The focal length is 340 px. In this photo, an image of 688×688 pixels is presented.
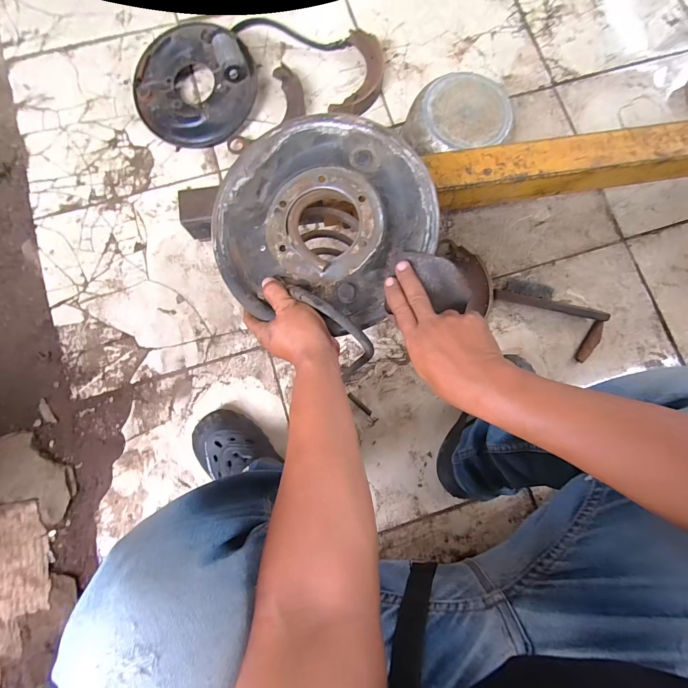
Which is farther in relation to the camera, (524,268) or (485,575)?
(524,268)

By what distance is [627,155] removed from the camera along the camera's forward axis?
1.911ft

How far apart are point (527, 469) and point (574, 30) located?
100.9 centimetres

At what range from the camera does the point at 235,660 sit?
0.204m

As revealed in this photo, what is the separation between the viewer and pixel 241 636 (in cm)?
21.2

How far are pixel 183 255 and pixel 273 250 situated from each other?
38.7 cm

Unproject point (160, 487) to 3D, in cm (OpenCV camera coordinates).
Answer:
(-34.6, 27.0, 64.2)

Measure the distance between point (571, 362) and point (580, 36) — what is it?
2.543 feet

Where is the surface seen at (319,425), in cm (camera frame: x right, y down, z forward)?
(-2.2, 7.3, 30.5)

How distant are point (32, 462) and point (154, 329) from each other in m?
0.318

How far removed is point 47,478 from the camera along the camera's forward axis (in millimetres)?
620

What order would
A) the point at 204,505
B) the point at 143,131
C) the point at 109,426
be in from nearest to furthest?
the point at 204,505
the point at 109,426
the point at 143,131

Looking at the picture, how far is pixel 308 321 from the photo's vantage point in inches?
14.36

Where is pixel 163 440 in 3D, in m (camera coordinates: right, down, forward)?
(-0.349, 0.186, 0.660)

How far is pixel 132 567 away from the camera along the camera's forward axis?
220 millimetres

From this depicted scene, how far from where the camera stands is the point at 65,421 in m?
0.662

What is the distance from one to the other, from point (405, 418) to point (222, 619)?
1.668 ft

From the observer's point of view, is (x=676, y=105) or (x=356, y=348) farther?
(x=676, y=105)

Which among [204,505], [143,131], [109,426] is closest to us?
[204,505]

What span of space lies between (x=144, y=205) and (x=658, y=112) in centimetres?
117.0

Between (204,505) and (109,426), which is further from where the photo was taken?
(109,426)

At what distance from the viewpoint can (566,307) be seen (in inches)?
28.04

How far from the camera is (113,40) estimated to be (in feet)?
2.519
